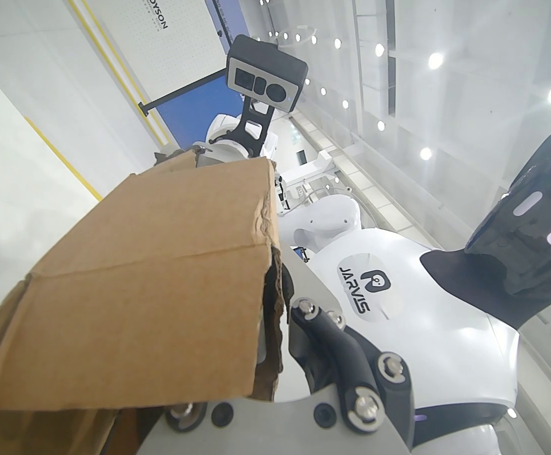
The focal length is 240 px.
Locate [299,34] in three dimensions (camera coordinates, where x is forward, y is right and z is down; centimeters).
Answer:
(660.7, 64.3, -520.5)

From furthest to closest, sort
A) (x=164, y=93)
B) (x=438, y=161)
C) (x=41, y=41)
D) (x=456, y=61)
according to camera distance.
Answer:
(x=438, y=161), (x=456, y=61), (x=164, y=93), (x=41, y=41)

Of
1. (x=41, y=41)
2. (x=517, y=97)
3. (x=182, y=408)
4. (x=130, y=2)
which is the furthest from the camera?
(x=517, y=97)

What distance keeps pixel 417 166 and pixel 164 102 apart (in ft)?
17.122

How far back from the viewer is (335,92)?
6.760 metres

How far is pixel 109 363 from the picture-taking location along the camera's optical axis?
0.062 metres

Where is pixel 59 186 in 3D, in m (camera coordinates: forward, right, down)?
(0.522, -0.484, -0.094)

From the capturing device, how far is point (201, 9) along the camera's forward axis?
7.133ft

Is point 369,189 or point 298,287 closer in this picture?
point 298,287

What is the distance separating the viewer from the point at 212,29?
2280 mm

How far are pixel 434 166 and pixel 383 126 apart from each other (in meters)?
1.615

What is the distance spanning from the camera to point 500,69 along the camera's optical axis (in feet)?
11.472

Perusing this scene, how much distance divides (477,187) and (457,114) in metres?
1.393

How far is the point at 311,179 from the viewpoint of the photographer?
7538 millimetres

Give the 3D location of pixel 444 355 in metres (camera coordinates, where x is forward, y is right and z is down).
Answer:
(0.229, 0.174, 0.131)

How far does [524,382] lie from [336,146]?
699.1cm

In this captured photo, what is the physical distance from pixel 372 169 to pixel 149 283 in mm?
7327

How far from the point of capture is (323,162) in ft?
24.498

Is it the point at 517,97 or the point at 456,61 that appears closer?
the point at 517,97

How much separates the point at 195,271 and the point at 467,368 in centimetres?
29.6

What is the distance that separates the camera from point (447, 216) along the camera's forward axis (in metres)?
4.897

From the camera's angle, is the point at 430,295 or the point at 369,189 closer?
the point at 430,295

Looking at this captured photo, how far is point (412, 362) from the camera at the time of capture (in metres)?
0.228
